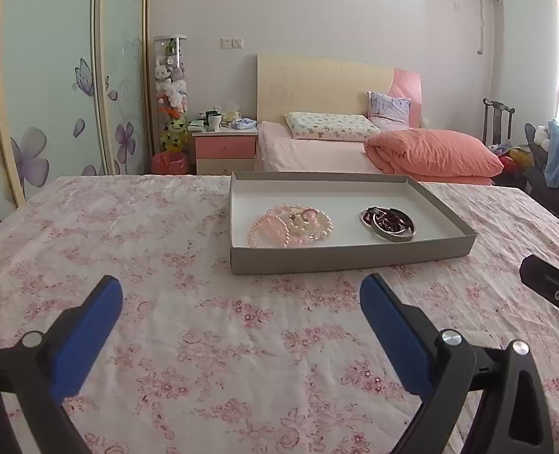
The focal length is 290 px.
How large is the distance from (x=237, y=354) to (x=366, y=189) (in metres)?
0.379

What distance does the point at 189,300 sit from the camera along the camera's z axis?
0.859 feet

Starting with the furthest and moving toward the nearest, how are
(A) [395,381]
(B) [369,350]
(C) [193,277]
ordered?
(C) [193,277] > (B) [369,350] > (A) [395,381]

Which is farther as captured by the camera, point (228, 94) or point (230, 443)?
point (228, 94)

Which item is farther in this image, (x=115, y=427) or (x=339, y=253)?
(x=339, y=253)

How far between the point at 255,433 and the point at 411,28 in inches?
114.99

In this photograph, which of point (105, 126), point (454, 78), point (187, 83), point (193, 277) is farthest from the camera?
point (454, 78)

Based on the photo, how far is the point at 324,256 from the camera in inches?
11.82

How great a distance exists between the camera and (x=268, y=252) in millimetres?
288

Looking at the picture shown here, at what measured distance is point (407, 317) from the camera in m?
0.084

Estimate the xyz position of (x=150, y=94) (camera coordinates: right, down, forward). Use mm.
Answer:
(-1037, -1076, 2016)

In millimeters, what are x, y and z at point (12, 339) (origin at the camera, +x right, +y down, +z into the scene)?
(-240, 116, 167)

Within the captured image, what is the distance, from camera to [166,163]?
75.36 inches

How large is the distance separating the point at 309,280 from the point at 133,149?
6.328 feet

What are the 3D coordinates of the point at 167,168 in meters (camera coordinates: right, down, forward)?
(-0.774, -0.399, 1.869)

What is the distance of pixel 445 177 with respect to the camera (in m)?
1.268

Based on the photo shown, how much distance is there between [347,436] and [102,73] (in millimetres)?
1685

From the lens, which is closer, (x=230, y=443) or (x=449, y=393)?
(x=449, y=393)

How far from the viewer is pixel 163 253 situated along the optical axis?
31.8 cm

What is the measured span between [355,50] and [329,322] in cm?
246.2

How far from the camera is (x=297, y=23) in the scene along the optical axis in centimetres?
189.5

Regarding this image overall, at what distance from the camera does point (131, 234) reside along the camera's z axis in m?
0.344

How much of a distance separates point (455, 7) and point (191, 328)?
336.2 cm
